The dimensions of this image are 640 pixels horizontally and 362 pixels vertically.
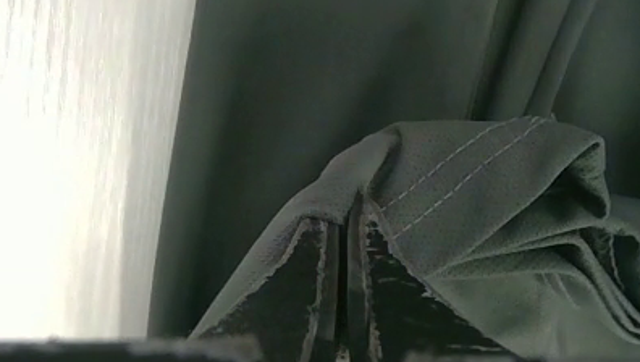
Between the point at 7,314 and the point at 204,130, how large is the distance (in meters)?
0.086

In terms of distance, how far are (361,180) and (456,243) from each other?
1.00 inches

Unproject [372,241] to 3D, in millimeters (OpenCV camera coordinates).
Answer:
(9, 10, 118)

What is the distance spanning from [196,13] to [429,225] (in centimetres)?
9.8

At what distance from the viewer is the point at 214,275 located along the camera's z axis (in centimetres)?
23.4

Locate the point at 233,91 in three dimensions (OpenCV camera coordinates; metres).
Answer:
(-0.026, -0.028, 0.213)

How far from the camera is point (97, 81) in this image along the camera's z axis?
210mm

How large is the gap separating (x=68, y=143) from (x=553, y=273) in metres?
0.145

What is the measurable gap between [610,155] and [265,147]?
0.126 metres

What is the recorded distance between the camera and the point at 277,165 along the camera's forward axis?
22.3 cm

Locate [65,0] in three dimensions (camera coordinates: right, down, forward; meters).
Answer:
(-0.073, -0.052, 0.200)

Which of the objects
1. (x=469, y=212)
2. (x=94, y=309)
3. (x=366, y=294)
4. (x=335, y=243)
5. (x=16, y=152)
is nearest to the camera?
(x=366, y=294)

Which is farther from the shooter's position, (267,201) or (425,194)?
(267,201)

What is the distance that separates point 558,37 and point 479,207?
9.7cm

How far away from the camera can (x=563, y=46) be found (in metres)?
0.226

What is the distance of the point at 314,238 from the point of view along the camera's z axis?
119 millimetres

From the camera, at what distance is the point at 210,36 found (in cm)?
20.7

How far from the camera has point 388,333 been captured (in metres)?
0.081

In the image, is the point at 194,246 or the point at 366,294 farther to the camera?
the point at 194,246

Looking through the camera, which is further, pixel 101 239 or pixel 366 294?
pixel 101 239

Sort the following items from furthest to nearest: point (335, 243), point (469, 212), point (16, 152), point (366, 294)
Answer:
point (16, 152) → point (469, 212) → point (335, 243) → point (366, 294)

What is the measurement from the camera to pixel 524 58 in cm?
22.5

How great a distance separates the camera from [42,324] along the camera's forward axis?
23.1 centimetres
